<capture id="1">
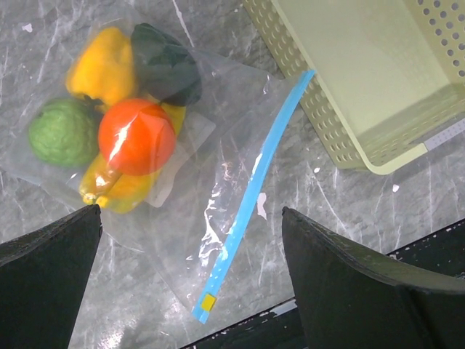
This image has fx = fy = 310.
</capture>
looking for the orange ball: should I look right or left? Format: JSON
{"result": "left"}
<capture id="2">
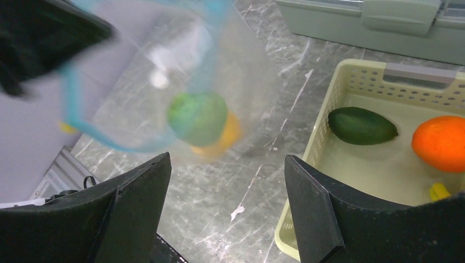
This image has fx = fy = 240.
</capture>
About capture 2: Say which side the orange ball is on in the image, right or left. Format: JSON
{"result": "right"}
